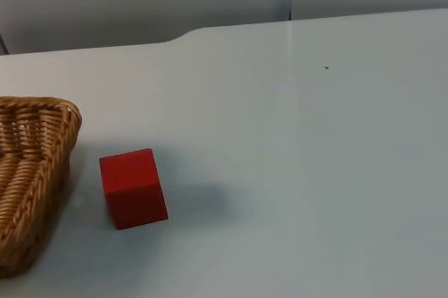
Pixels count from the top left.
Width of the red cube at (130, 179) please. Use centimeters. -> Maybe 4.9 centimeters.
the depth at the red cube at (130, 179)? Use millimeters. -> About 485 millimeters.
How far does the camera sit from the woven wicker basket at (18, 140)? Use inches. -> Maybe 21.9 inches.
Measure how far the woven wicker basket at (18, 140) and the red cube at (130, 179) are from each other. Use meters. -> I'd say 0.152 meters.
